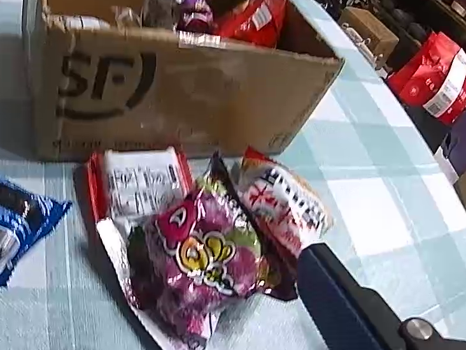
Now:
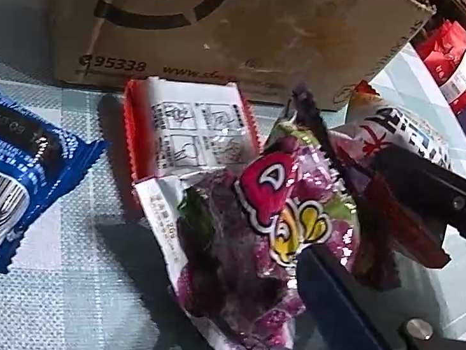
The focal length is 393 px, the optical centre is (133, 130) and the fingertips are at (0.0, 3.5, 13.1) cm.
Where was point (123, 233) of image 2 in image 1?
[89, 256]
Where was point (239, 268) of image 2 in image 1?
[162, 279]
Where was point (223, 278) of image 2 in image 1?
[155, 285]
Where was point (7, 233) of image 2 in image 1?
[6, 263]
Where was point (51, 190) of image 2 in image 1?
[36, 235]
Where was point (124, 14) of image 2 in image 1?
[76, 112]
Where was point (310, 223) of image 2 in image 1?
[216, 248]
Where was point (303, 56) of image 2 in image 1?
[227, 120]
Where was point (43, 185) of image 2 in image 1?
[29, 232]
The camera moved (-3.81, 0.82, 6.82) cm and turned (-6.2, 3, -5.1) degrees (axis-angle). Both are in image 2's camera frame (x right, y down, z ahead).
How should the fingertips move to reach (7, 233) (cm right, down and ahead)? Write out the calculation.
Match in image 1: (6, 263)
Lens distortion: too large to triangulate
Estimated depth ≈ 11.3 cm
Right of the camera ≈ -3.9 cm
Down from the camera ≈ 3.2 cm
Offset = (right, down, depth) - fingertips = (-3.9, 3.2, 11.3) - (0.0, 3.5, 13.1) = (-3.9, -0.3, -1.8) cm
Between the fingers? maybe
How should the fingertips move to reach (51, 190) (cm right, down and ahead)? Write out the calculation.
Match in image 1: (36, 235)
Lens distortion: too large to triangulate
Estimated depth ≈ 12.7 cm
Right of the camera = (x - centre x) * depth / focal length = (51 - 133) * 12.7 / 393 = -2.6 cm
Down from the camera = (y - centre y) * depth / focal length = (190 - 130) * 12.7 / 393 = 1.9 cm
Offset = (right, down, depth) - fingertips = (-2.6, 1.9, 12.7) - (0.0, 3.5, 13.1) = (-2.6, -1.6, -0.4) cm
Between the fingers? maybe
